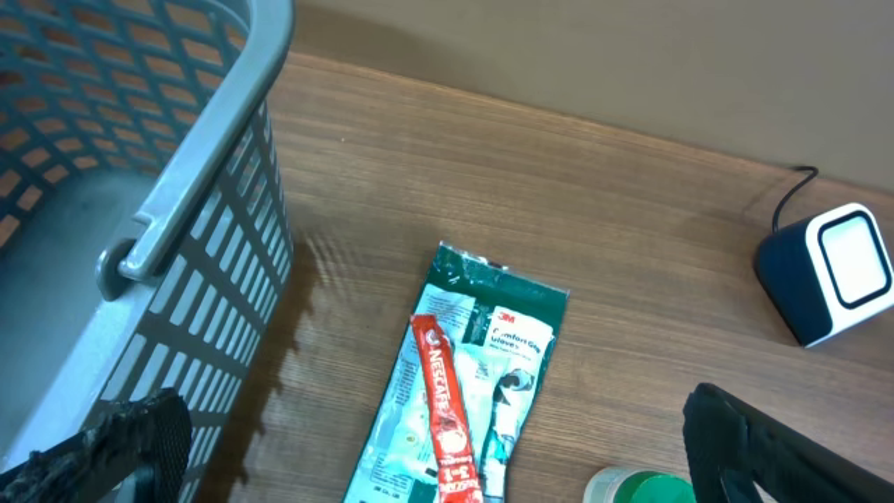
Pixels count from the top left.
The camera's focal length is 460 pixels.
1. In gripper-forward terms, how far away is the green plastic packet from the tips? A rough figure will do. Spell it out.
Two hundred ninety-four millimetres
2. Find the gripper displacement, left-right and up-down in the camera view, that aligns it with the grey lattice basket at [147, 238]. A rough figure will do. Spell it out.
Left by one hundred millimetres / up by eleven millimetres
3. Based on this wrist cam shot, is the green plastic packet left of where the TCP is now?
No
4. How far ahead of the fingertips is the grey lattice basket, measured along the gripper's pointing direction? A rough figure will do. Spell it out.
Sixty-six millimetres
